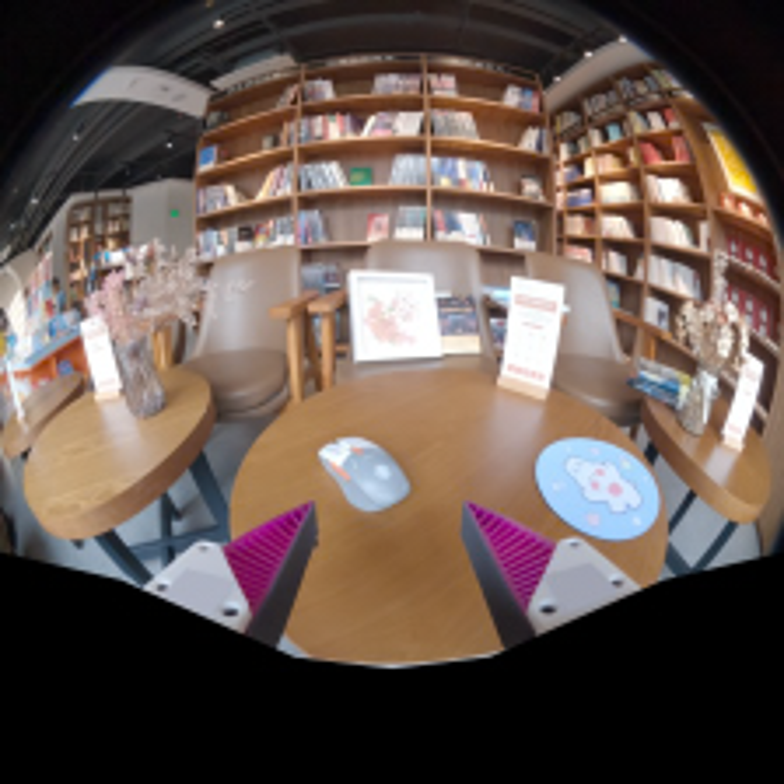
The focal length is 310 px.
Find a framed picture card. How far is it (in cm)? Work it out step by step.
Position in the image: (393, 313)
Opposite edges: (351, 315), (435, 315)
Size in the image = 435 − 351 = 84 px
Physical size ≈ 27.7 cm
Distance = focal length × physical size / size in the image = 310 × 27.7 / 84 = 102.2 cm
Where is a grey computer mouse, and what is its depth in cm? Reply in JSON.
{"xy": [365, 474], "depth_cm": 31.9}
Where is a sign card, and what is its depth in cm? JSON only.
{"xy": [533, 306], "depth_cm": 49.8}
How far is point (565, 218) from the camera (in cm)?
289.2
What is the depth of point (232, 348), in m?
1.114
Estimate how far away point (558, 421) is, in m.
0.464
